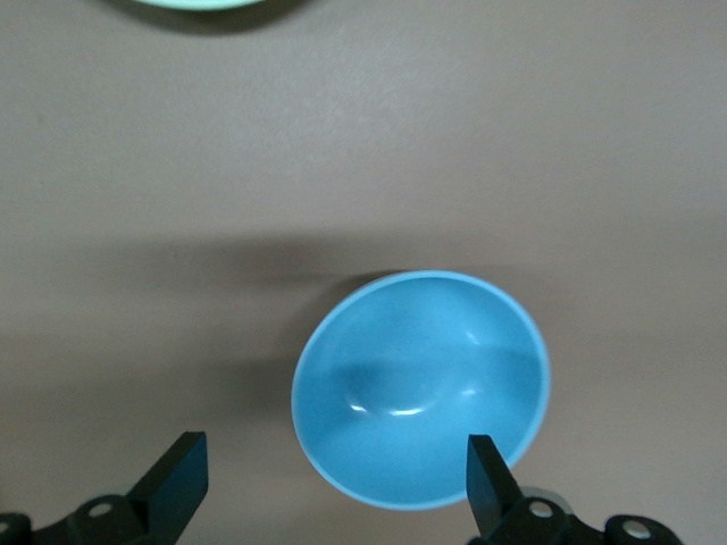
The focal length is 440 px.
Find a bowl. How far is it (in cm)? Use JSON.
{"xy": [422, 386], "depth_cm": 27.5}
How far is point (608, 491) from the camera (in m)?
0.322
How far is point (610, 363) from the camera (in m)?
0.295
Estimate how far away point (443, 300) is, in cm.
25.1
